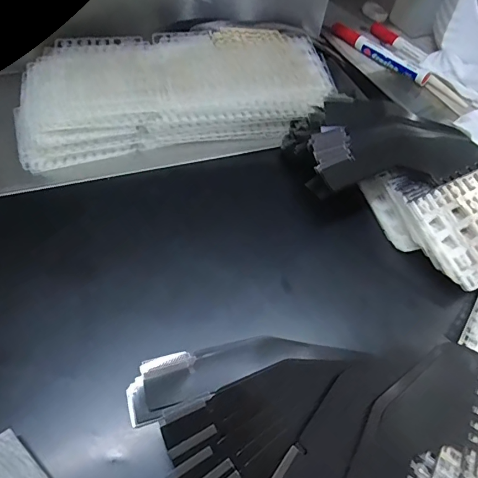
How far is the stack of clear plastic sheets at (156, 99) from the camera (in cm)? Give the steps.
Edge pixels: (14, 109), (330, 73)
True size across the line of sight: about 28.9 cm
Apparent size = sqrt((330 - 14)^2 + (109 - 73)^2) = 318 px
Focal length: about 410 px
Depth = focal length * true size / apparent size = 410 * 28.9 / 318 = 37.3 cm
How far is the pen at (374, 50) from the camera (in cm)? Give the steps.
Edge pixels: (331, 27), (427, 81)
True size across the line of sight: about 13.2 cm
Apparent size = sqrt((427 - 331)^2 + (81 - 27)^2) = 110 px
Depth = focal length * true size / apparent size = 410 * 13.2 / 110 = 49.2 cm
